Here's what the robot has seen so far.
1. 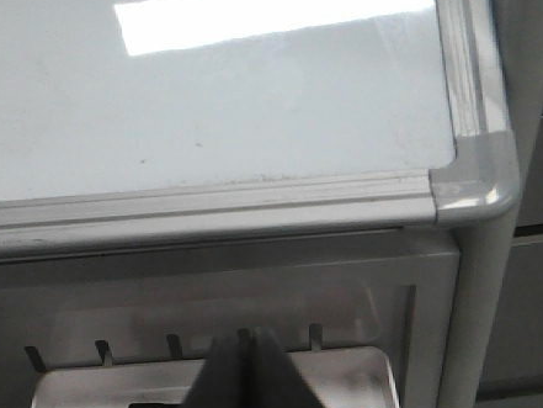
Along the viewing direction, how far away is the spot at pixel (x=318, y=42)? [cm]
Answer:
About 24.9 cm.
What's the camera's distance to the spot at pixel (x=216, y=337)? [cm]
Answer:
About 34.1 cm.
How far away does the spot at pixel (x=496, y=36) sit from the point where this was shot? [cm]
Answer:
About 24.3 cm.
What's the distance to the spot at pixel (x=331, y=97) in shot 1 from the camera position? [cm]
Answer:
About 24.4 cm.
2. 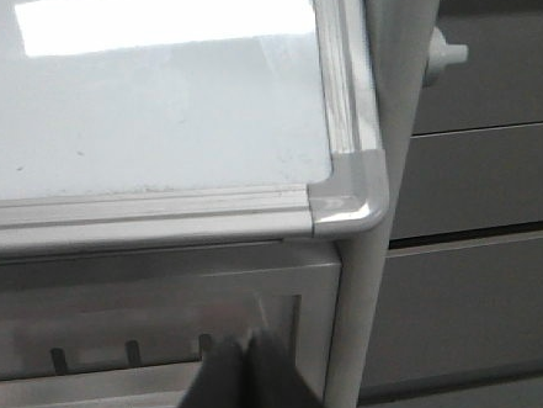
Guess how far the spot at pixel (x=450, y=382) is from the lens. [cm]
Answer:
About 125.6 cm.
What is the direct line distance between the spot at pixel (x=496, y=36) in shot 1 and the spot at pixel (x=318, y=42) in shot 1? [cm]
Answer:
About 6.9 cm.
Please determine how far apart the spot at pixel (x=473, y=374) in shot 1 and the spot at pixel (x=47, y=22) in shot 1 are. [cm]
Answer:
About 28.8 cm.
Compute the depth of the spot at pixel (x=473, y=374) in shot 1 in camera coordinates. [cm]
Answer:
About 34.9 cm.
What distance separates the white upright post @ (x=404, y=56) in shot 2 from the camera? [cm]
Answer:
About 24.4 cm.
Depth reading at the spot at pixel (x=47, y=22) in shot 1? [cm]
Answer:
About 25.3 cm.
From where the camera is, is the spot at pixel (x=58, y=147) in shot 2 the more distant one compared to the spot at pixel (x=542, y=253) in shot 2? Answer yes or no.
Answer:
No.
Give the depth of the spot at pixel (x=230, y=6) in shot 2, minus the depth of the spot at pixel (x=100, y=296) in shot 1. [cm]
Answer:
-4.8 cm.
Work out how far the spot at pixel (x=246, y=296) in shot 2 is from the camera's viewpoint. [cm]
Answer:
About 31.0 cm.
